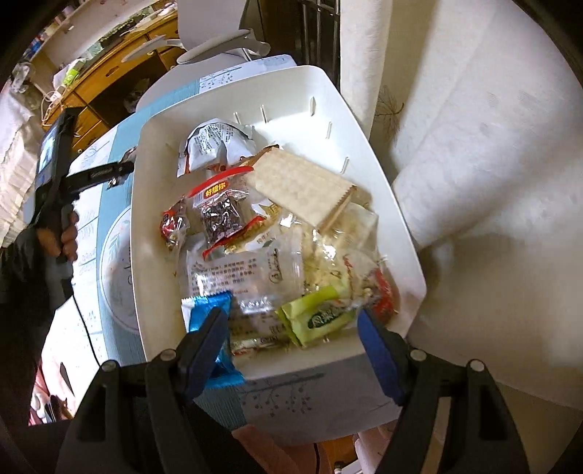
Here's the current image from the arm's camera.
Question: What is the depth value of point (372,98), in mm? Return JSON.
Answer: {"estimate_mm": 166}

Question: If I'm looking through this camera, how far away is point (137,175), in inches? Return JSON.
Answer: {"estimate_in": 7.8}

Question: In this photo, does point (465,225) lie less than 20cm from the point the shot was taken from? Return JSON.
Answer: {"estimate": true}

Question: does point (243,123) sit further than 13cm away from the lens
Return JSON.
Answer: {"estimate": true}

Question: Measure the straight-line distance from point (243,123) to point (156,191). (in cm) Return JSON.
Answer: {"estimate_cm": 15.6}

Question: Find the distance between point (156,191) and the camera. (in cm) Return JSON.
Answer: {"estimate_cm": 22.5}

